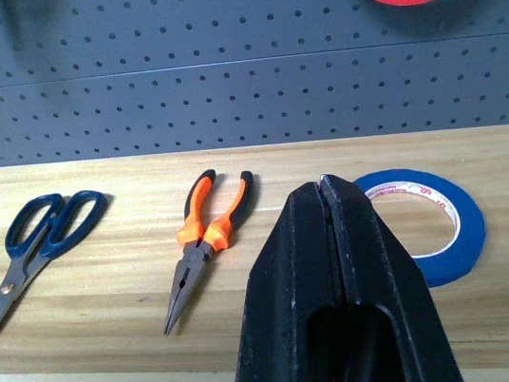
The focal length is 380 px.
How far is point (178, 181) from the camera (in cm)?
37.0
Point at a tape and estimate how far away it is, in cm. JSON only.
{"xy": [443, 266], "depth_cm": 24.6}
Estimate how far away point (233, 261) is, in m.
0.28
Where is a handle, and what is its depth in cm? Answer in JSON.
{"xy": [16, 249], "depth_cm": 31.5}
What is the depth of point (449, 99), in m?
0.37
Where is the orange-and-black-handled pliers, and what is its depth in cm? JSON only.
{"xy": [199, 241], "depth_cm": 29.1}
